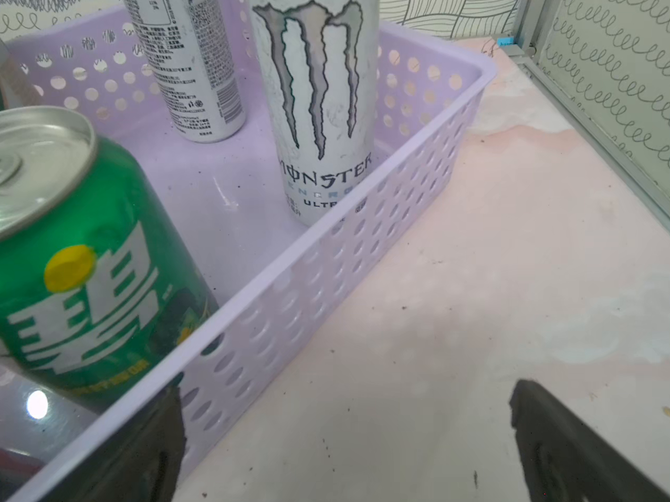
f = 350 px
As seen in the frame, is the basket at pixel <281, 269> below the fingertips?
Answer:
no
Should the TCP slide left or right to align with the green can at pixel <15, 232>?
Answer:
left
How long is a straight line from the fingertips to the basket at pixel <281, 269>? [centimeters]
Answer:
4.2 cm
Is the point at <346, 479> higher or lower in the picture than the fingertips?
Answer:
lower
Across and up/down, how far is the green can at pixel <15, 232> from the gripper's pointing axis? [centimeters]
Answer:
left: 8.1 cm and up: 4.3 cm
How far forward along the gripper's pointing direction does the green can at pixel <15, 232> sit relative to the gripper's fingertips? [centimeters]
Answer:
1.1 cm
